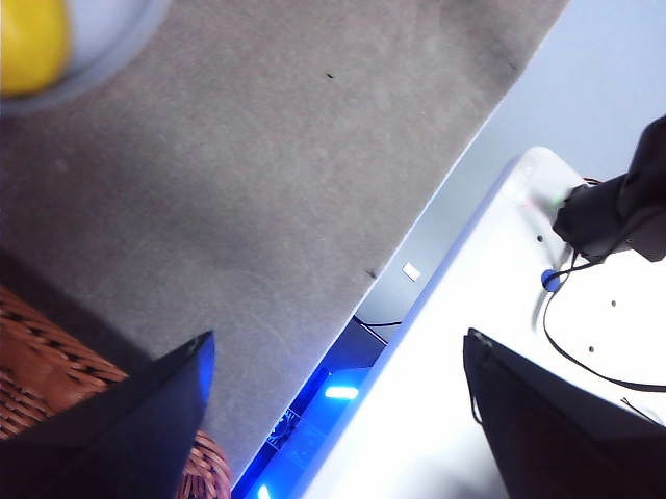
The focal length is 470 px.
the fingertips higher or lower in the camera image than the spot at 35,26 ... lower
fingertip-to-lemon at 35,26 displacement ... 14.6 centimetres left, 9.3 centimetres up, 13.5 centimetres forward
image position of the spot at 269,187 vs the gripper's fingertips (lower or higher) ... higher
